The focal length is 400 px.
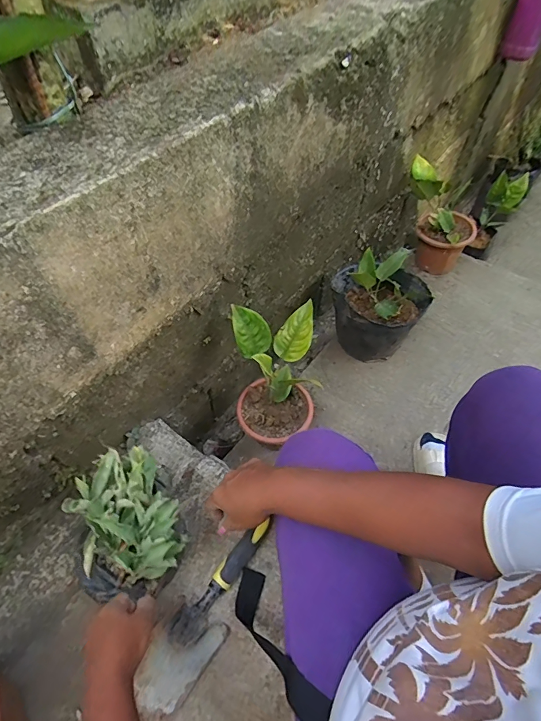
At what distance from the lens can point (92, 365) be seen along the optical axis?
51.3 cm

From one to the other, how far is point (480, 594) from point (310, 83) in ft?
2.02

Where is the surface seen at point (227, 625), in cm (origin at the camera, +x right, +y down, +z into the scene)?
(-5.5, 34.0, 51.6)

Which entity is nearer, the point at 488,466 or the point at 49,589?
the point at 488,466

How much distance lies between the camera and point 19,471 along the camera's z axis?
1.702ft

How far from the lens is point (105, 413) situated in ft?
1.96

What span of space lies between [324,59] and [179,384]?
1.799 ft

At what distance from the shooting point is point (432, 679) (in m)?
0.23

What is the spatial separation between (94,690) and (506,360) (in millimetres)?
994

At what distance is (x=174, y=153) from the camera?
0.45 meters

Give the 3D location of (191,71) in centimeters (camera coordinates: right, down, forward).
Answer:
(-10.6, -39.1, 54.4)

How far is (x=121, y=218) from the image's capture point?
440 millimetres

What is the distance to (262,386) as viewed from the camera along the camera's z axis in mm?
813

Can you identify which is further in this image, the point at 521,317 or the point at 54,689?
the point at 521,317

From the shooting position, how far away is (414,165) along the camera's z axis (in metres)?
1.02

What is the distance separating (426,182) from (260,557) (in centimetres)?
90.0

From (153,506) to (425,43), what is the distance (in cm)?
89.5

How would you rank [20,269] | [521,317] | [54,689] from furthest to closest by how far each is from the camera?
1. [521,317]
2. [54,689]
3. [20,269]

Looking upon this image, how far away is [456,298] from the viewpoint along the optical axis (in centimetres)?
107.1

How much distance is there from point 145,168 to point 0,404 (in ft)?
0.98

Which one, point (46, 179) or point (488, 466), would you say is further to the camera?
point (488, 466)

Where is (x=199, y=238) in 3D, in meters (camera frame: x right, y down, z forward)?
(-0.096, -0.166, 0.546)

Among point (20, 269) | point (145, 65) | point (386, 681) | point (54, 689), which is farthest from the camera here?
point (145, 65)
